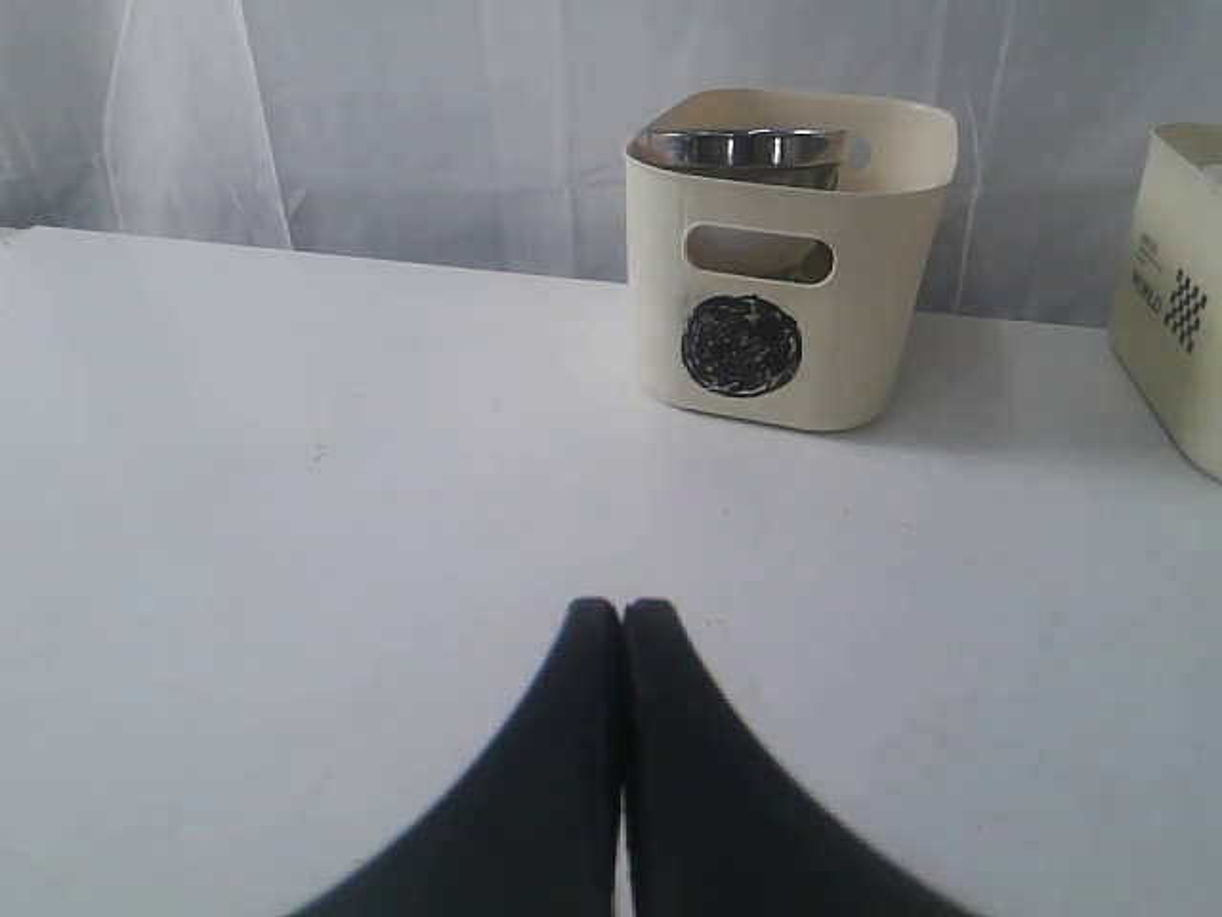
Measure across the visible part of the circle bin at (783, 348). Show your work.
Real size ≈ 18.0 cm
Edge pixels: (628, 246), (923, 270)
Size in the image = √((923 − 628)² + (270 − 246)²) = 296 px
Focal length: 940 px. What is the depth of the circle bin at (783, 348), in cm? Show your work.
Depth = focal length × real size / size in the image = 940 × 18.0 / 296 = 57.2 cm
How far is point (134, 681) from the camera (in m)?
0.386
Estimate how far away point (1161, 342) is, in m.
0.619
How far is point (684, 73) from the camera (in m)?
0.779
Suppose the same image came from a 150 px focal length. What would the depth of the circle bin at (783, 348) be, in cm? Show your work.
Depth = focal length × real size / size in the image = 150 × 18.0 / 296 = 9.1 cm
